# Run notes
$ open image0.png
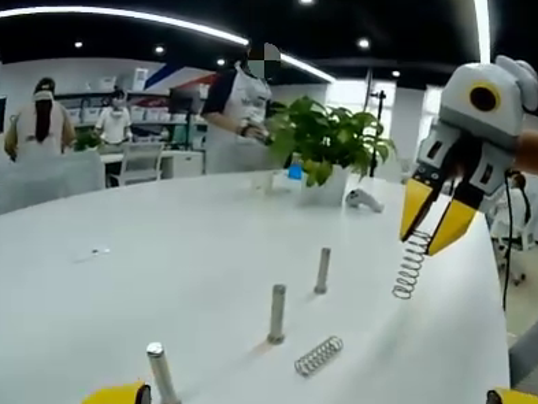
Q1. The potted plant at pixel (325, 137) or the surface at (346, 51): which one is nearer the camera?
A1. potted plant at pixel (325, 137)

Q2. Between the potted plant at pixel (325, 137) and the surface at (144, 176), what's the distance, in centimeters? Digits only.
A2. 242

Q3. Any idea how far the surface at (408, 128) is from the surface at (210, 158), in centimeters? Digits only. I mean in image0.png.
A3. 422

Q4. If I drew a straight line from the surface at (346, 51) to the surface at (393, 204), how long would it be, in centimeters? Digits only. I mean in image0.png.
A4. 457

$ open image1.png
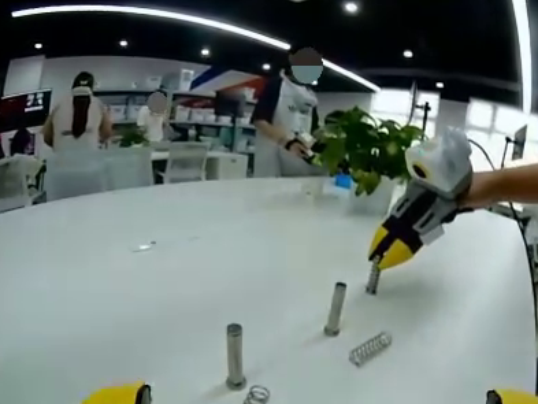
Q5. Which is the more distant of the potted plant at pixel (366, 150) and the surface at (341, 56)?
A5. surface at (341, 56)

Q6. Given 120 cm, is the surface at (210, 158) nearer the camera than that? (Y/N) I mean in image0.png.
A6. N

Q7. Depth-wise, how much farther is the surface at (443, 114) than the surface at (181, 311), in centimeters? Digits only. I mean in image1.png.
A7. 411

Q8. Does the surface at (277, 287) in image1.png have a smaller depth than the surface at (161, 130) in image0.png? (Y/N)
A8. Y

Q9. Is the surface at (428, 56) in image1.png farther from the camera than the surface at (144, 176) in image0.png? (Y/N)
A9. Y

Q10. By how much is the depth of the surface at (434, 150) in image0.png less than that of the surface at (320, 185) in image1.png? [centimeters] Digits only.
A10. 70

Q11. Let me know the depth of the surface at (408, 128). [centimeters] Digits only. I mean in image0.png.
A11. 460

